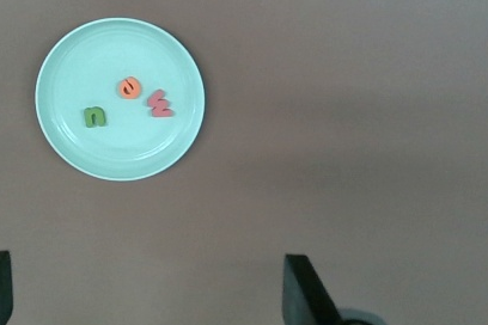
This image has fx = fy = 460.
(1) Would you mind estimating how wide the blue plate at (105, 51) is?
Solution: 8 inches.
